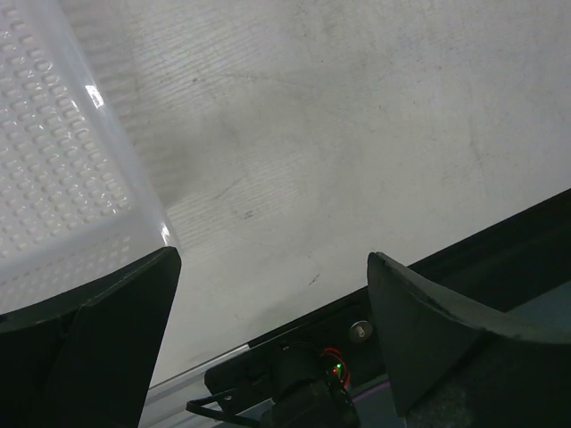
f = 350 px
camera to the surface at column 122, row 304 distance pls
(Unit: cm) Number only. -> 10.0
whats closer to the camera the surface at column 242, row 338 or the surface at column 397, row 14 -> surface at column 397, row 14
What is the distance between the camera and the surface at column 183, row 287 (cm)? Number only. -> 35.5
